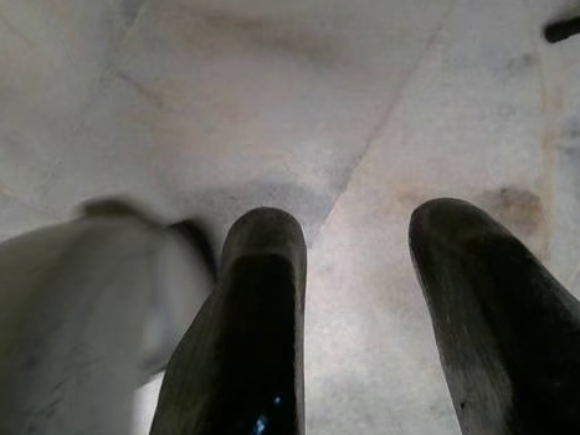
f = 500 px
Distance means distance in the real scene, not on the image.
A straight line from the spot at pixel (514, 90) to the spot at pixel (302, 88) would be 27.3 cm long.
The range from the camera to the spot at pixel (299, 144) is 62.1 cm.
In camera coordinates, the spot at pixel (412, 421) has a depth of 65.7 cm.
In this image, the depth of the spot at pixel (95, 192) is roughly 61.3 cm.
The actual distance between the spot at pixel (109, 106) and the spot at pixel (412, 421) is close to 55.3 cm.
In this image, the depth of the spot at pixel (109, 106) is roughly 60.9 cm.
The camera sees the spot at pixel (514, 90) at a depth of 62.9 cm.
